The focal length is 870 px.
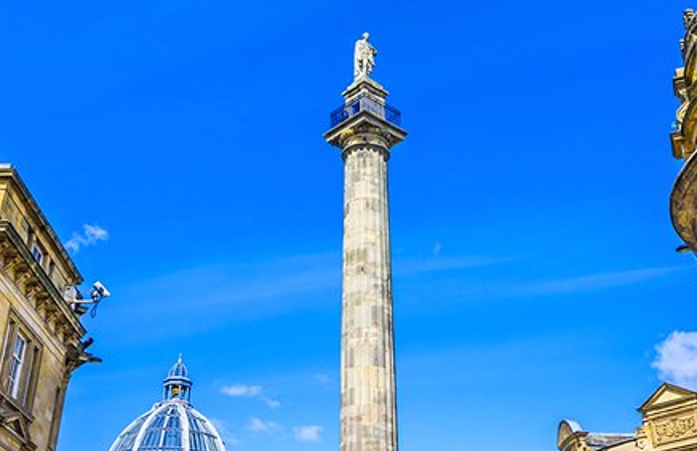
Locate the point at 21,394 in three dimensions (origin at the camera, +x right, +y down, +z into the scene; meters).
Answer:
(-9.65, 4.95, 26.30)

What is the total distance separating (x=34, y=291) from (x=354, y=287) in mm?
9797

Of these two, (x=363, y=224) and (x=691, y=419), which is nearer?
(x=363, y=224)

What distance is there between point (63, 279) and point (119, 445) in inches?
1731

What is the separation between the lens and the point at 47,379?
28222 mm

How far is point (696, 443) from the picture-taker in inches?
1786

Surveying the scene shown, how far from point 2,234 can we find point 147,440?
48194 millimetres

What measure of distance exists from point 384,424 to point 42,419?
10821mm

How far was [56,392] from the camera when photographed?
29489 millimetres

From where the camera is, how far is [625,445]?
1927 inches

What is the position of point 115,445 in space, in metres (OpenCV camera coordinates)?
(-18.47, 17.38, 70.90)

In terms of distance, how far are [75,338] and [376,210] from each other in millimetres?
11317

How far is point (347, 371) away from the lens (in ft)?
88.9

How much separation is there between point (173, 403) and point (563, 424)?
3240 cm

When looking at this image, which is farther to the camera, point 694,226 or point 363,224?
point 363,224

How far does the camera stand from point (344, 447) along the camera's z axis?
85.6ft

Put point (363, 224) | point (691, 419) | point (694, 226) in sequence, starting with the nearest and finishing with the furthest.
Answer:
point (694, 226), point (363, 224), point (691, 419)

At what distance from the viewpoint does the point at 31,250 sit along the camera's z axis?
27.0 meters

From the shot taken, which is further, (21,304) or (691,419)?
(691,419)

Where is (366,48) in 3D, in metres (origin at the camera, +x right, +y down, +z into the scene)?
(0.74, -7.05, 34.31)

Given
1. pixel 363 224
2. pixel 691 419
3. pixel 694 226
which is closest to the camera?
pixel 694 226

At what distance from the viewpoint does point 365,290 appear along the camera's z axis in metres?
28.1

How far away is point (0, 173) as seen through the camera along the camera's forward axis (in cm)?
2502
